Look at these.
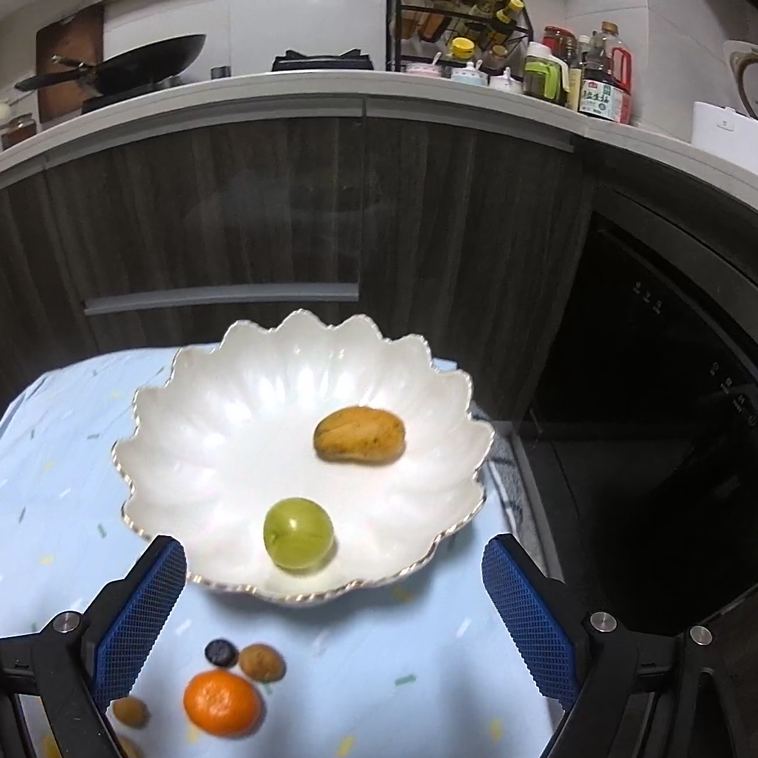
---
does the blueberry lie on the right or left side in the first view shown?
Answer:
Left.
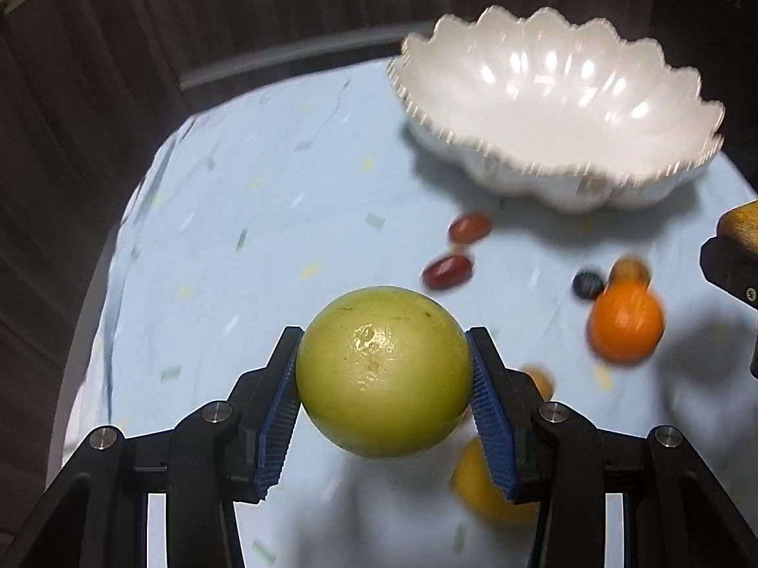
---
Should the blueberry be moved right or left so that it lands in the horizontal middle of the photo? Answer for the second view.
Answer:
Left.
